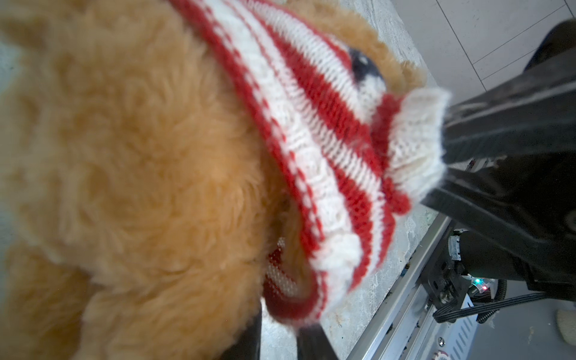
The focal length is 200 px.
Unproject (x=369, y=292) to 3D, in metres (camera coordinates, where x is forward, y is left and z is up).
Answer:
(0.235, -0.108, -0.110)

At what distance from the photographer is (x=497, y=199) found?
0.085 m

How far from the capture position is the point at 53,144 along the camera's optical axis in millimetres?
45

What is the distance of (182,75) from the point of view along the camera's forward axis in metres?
0.047

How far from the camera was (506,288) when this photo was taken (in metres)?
0.349

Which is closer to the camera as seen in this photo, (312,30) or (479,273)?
(312,30)

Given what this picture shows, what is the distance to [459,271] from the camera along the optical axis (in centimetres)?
29.5

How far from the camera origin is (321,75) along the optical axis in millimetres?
58

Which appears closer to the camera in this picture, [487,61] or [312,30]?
[312,30]

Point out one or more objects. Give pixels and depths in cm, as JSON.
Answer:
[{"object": "white sleeve cuff", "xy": [414, 140], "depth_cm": 5.6}, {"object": "golden-brown teddy bear", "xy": [130, 162], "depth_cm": 4.6}]

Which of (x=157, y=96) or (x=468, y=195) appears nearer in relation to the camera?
(x=157, y=96)

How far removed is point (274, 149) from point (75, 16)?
50 millimetres

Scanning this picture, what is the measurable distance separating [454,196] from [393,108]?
0.044 meters

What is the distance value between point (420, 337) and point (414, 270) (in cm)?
7.4

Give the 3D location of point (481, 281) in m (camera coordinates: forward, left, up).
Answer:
(0.324, -0.329, -0.134)

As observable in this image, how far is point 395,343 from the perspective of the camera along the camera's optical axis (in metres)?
0.232

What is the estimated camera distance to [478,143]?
0.202 ft

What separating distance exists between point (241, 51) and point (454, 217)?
0.096 meters
